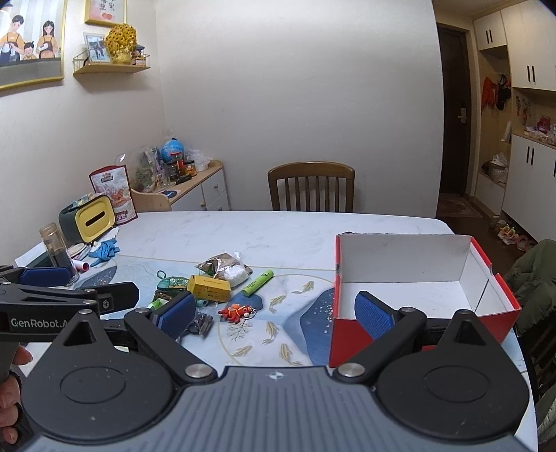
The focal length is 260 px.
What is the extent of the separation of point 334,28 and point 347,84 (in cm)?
32.8

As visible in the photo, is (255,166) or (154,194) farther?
(255,166)

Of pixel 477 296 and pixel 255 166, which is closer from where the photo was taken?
pixel 477 296

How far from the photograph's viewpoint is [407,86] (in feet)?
3.55

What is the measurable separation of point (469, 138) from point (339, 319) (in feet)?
10.72

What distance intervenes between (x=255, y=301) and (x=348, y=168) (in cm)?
95.9

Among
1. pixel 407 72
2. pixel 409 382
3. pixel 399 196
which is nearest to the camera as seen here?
pixel 409 382

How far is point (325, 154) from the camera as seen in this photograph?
4.463 feet

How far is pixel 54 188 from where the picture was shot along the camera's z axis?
71.9cm

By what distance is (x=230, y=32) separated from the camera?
111.1cm

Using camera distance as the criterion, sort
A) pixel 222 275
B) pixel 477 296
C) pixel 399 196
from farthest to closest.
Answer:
pixel 399 196, pixel 222 275, pixel 477 296

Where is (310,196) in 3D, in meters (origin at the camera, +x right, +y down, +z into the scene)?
(0.193, -0.192, 1.411)

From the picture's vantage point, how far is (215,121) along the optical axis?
1.38 meters

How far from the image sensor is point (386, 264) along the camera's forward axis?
0.47 m

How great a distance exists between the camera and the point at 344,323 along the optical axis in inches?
11.19

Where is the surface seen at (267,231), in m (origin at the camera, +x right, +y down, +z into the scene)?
(-0.024, -0.003, 0.733)

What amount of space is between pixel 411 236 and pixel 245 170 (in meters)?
1.19

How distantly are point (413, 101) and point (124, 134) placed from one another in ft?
4.93

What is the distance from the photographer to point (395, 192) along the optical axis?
4.506 ft

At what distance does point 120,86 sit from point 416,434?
1.48 metres

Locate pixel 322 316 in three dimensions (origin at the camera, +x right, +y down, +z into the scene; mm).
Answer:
(81, 147, 429)

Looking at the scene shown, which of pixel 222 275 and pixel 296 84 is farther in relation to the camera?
pixel 296 84

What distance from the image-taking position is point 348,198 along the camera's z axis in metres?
1.30
